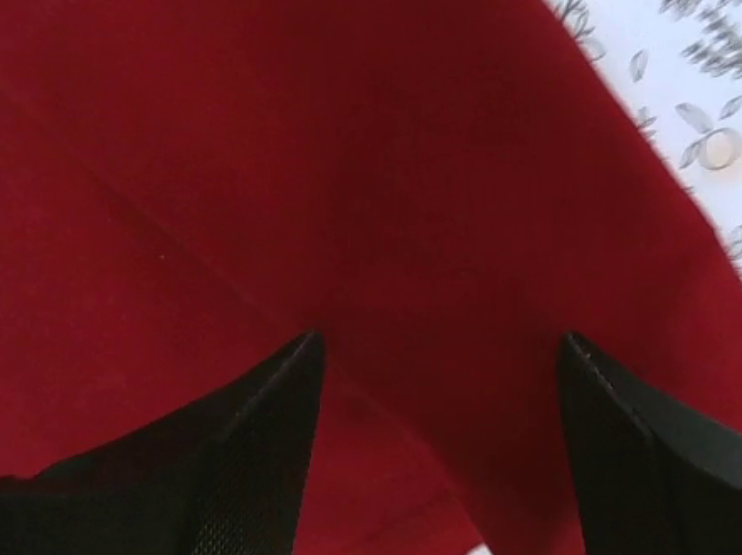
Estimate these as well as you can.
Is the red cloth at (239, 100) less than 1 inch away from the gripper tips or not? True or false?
False.

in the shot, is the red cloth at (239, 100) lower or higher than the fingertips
Higher.

